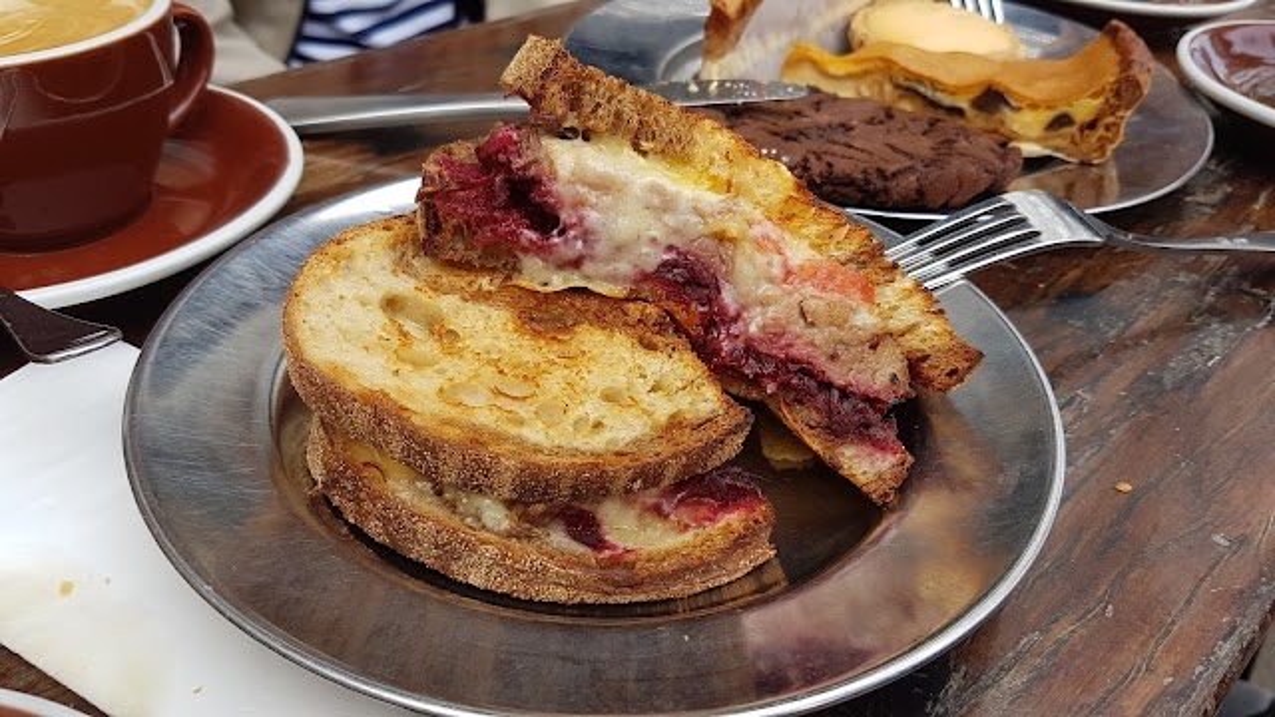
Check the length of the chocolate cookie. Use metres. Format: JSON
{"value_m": 0.094}
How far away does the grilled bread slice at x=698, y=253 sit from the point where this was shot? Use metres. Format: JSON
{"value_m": 0.469}
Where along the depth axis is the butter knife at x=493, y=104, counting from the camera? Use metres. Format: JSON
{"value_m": 0.599}
